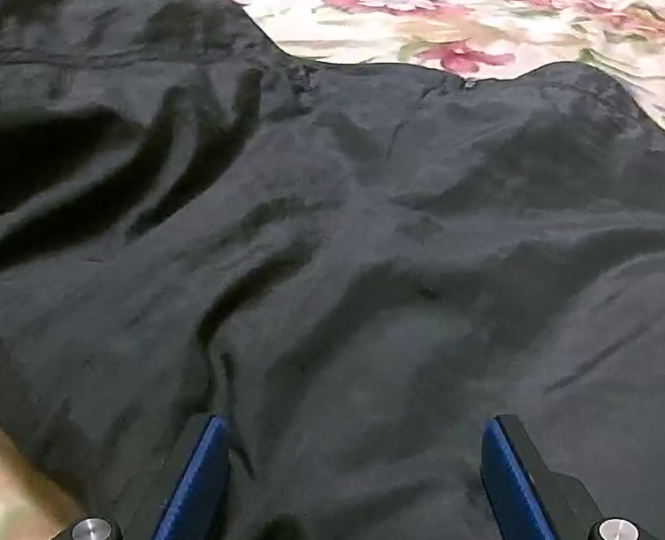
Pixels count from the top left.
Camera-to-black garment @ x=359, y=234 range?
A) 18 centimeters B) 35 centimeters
A
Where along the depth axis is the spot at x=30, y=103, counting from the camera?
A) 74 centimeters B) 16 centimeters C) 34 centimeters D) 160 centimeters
B
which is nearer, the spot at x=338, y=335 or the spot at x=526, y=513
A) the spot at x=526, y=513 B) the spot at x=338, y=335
A
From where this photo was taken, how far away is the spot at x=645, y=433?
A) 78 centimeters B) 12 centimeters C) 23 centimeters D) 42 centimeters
B
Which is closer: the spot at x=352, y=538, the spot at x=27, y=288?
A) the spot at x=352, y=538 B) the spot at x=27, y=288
A
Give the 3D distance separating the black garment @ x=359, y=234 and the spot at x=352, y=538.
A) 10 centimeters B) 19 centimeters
A
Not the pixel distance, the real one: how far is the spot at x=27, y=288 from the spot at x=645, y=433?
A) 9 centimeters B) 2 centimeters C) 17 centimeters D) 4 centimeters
C
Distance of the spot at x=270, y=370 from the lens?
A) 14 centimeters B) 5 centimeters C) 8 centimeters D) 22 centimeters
A
